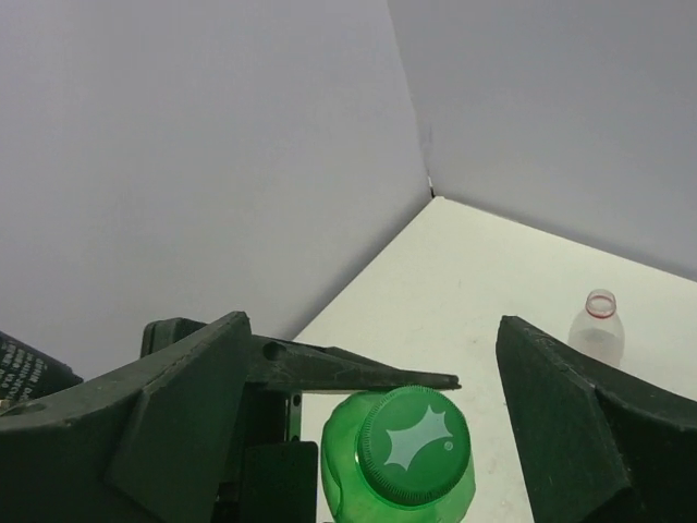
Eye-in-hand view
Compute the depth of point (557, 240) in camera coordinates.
approx. 873 mm
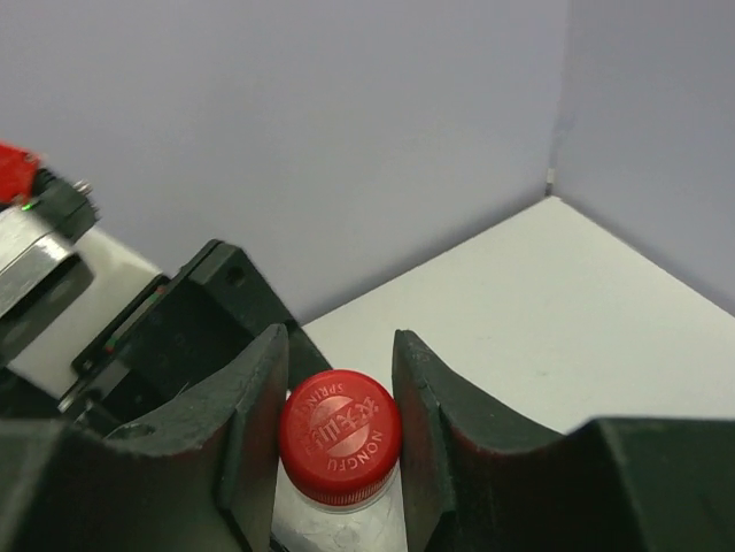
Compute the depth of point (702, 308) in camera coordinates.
approx. 750 mm
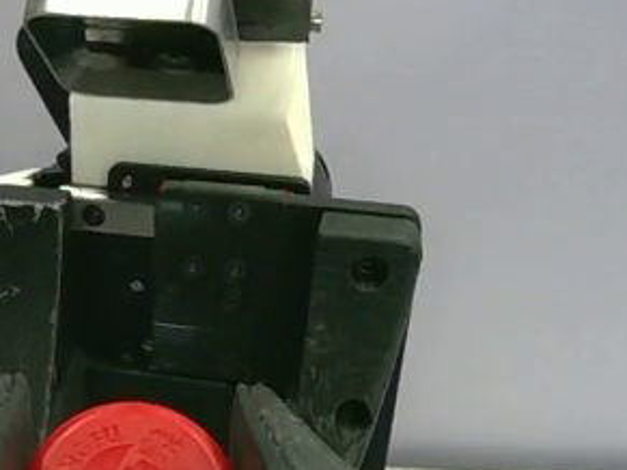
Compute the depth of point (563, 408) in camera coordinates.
approx. 863 mm
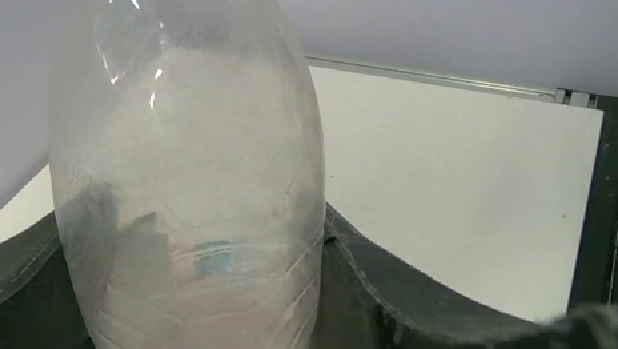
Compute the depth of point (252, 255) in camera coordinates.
approx. 100 mm
